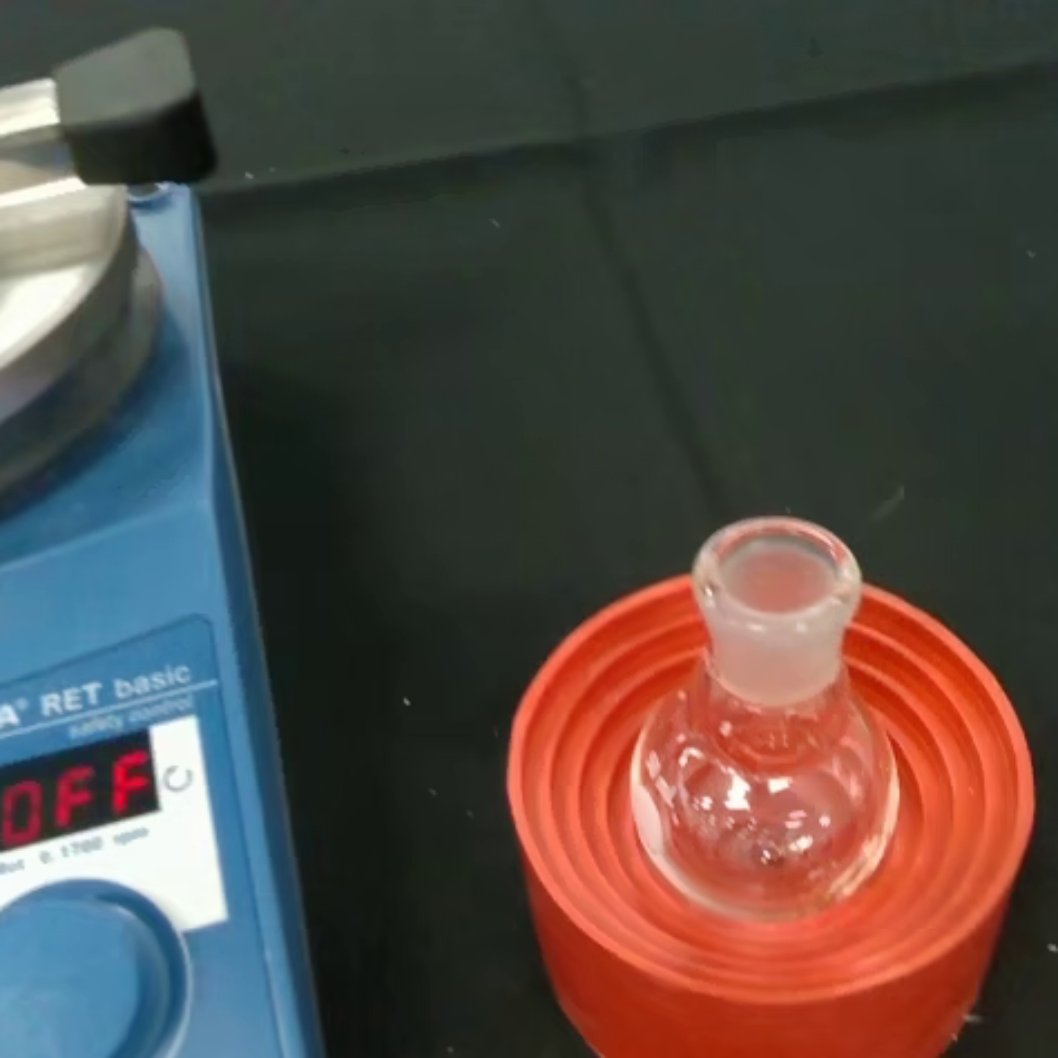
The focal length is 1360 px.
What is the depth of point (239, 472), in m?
0.378
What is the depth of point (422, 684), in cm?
32.4
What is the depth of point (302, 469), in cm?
37.8
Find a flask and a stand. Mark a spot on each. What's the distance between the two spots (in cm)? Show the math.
Flask: pixel (773, 748), depth ≈ 23.0 cm
Stand: pixel (576, 896), depth ≈ 23.3 cm
Difference in the image plane ≈ 4.2 cm
Depth difference = 23.3 - 23.0 = 0.3 cm
Total distance = √(difference in the image plane² + depth difference²) = √(4.2² + 0.3²) = 4.2 cm
